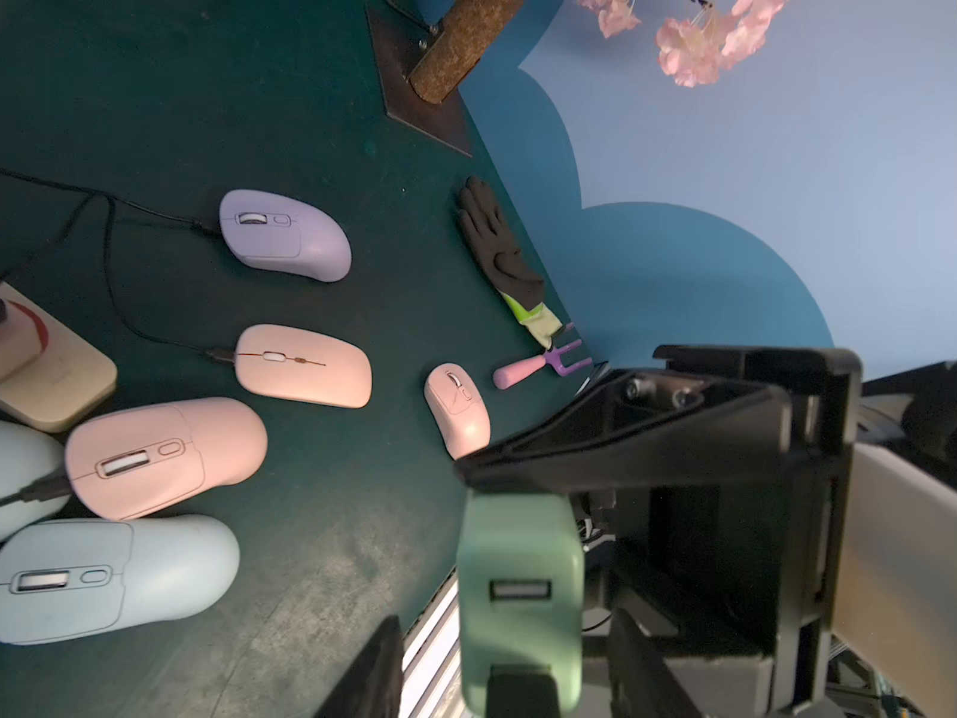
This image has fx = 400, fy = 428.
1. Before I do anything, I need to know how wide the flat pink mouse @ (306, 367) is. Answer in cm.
6
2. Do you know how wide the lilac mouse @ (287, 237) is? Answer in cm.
6
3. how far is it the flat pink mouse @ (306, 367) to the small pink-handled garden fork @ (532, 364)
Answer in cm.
30
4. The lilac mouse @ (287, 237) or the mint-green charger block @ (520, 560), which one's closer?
mint-green charger block
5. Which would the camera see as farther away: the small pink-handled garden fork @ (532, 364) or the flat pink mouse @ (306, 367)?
small pink-handled garden fork
